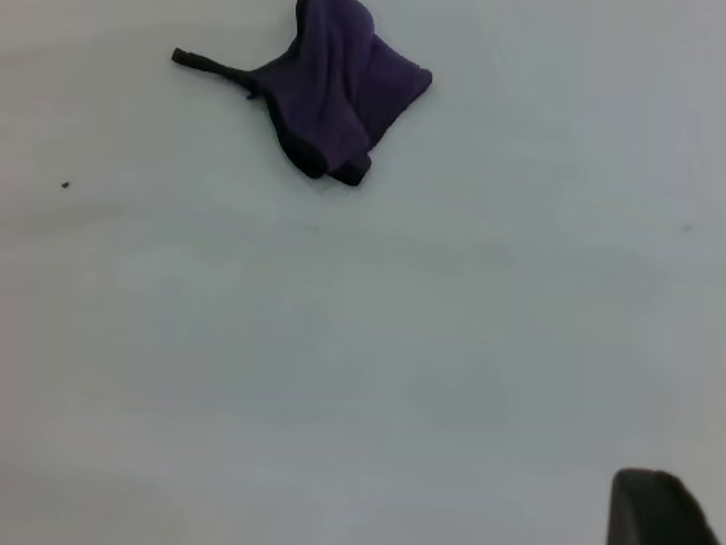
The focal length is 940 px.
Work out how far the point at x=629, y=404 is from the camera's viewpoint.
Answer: About 0.499 metres from the camera.
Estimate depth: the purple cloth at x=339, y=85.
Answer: About 0.587 metres.
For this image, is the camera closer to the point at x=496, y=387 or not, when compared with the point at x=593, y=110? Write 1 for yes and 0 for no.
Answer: 1
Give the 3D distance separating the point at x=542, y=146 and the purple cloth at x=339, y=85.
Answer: I get 0.132 metres.
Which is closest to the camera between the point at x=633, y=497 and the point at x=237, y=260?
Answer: I'd say the point at x=633, y=497.
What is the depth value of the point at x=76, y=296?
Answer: It's about 0.523 metres away.
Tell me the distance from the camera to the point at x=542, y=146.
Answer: I'd estimate 0.587 metres.
